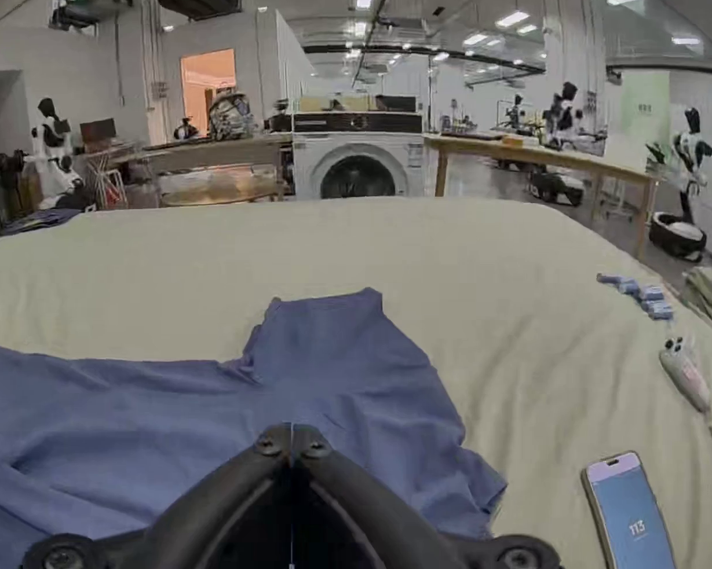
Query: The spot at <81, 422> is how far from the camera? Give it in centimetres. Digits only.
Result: 22.6
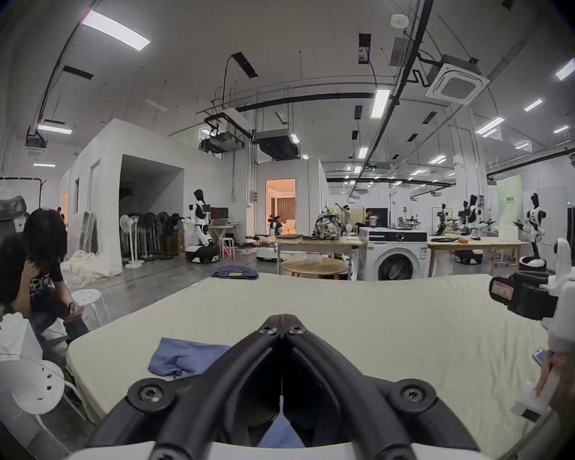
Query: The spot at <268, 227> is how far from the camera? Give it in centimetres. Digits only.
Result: 689.9
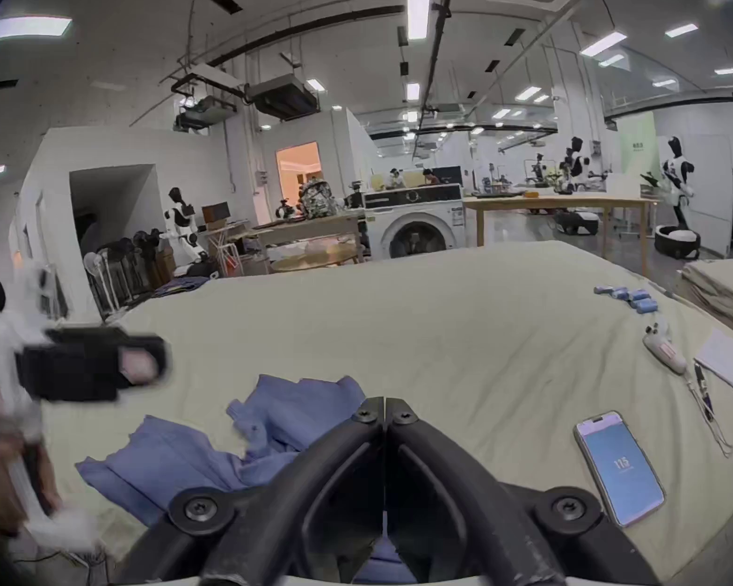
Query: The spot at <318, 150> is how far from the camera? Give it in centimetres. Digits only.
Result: 583.1
